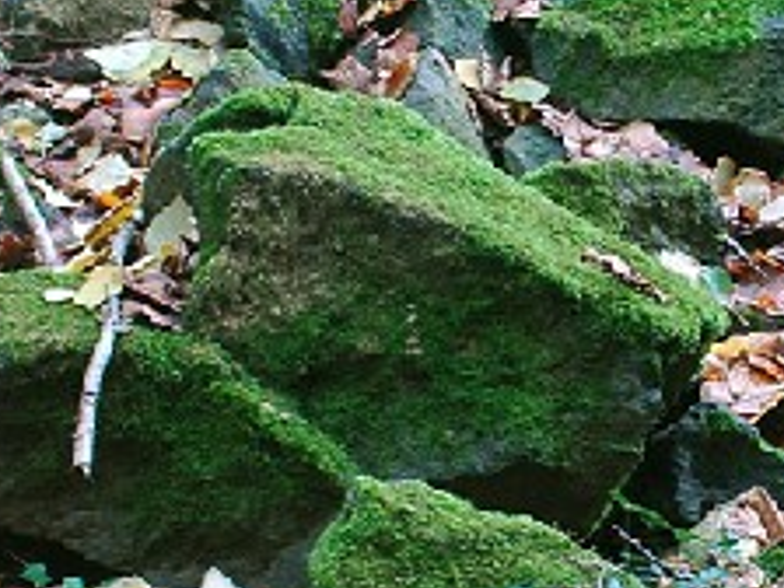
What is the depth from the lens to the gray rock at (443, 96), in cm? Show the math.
Edges: (399, 95), (487, 149)
True span across the view ≈ 23.6 cm
Span in pixels = sqrt((487 - 399)^2 + (149 - 95)^2) = 103 px
Focal length ≈ 2330 px
Distance from the camera = focal length * true span / span in pixels = 2330 * 23.6 / 103 = 533.9 cm
